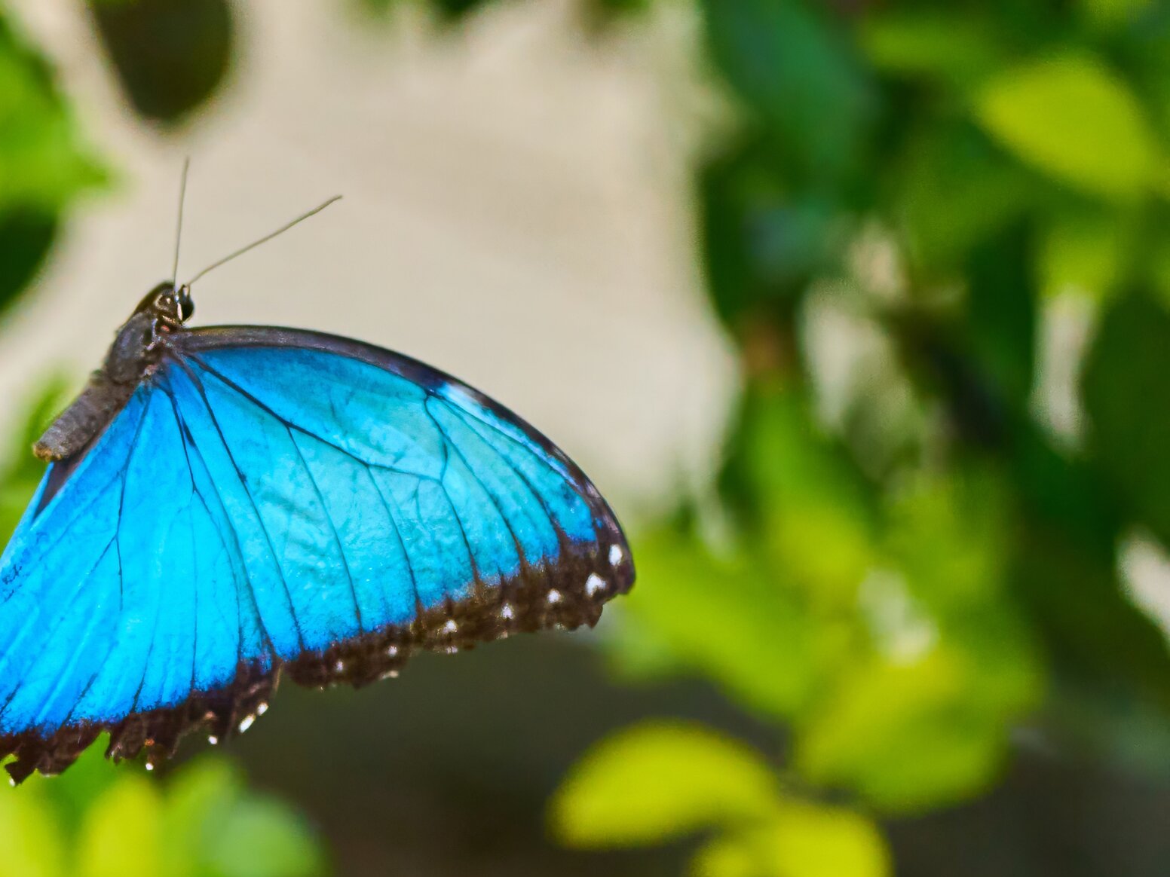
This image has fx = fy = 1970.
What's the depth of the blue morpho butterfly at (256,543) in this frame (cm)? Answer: 23.2
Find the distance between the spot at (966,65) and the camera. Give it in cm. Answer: 32.6
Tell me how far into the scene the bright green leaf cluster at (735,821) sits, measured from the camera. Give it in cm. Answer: 34.5
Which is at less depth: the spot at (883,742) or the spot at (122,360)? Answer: spot at (122,360)
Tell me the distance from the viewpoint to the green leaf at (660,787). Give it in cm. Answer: 33.9
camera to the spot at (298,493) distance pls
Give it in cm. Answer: 23.3
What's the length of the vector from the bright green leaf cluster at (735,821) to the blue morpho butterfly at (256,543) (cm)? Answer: 14.5
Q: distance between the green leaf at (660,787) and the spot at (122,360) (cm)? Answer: 15.0
